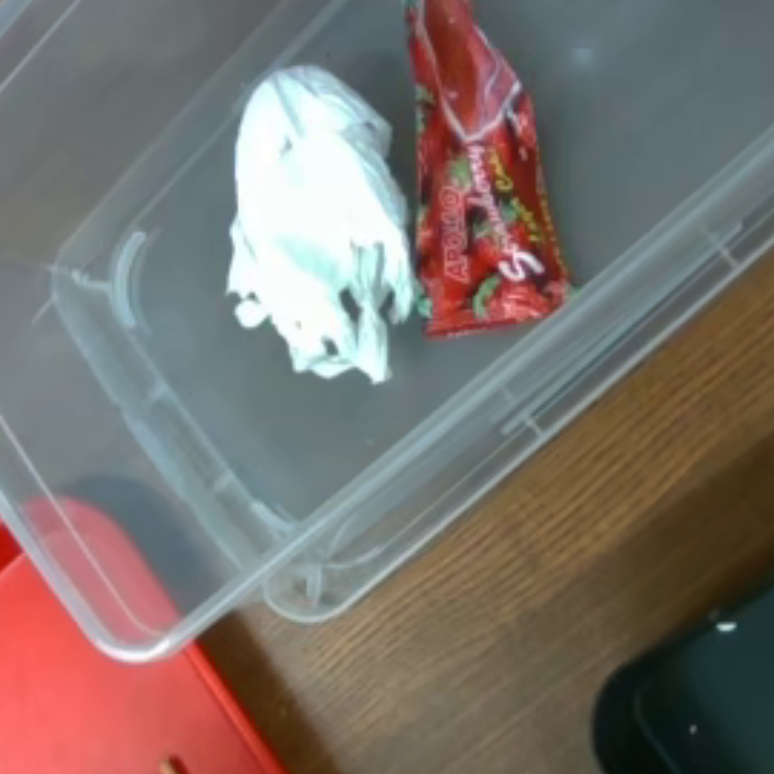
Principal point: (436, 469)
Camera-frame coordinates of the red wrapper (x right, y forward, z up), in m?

(0.019, 0.311, 0.067)

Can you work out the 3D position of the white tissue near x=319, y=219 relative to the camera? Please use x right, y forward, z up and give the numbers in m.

(-0.040, 0.319, 0.086)

